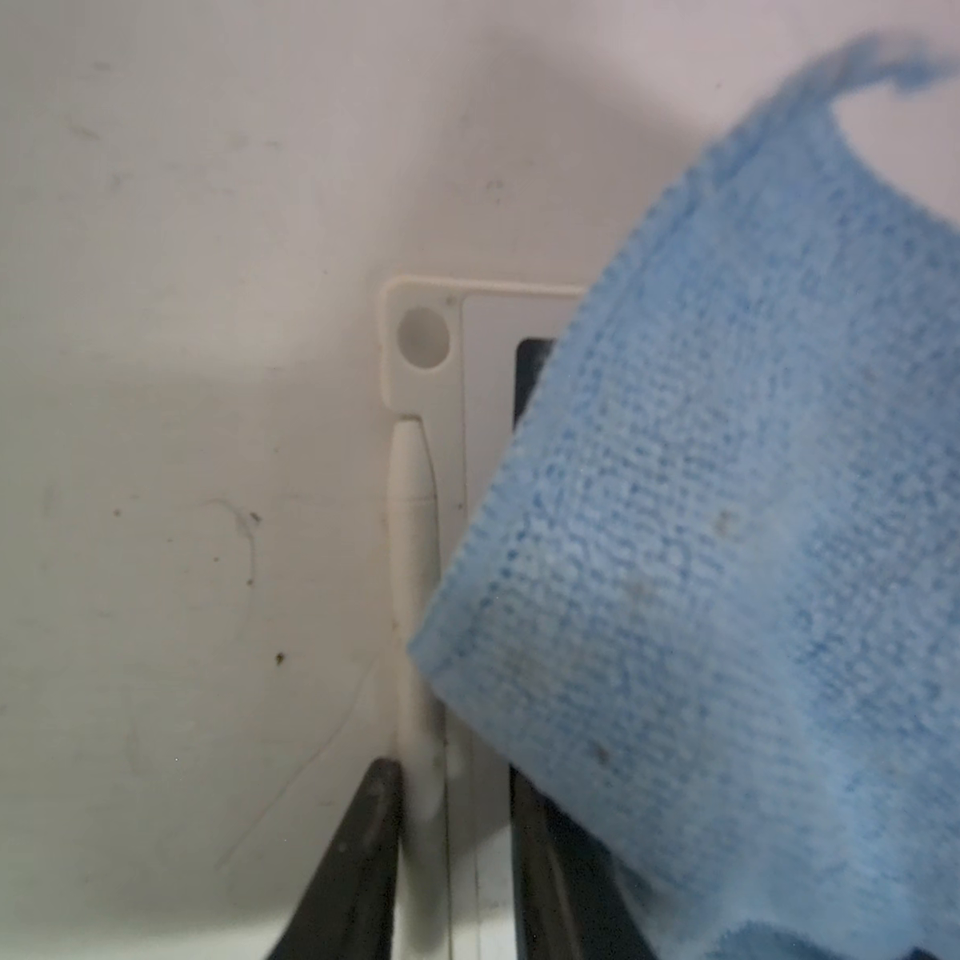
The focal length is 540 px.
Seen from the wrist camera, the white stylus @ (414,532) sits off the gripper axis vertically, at four centimetres up.
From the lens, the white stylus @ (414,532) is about eight centimetres away.
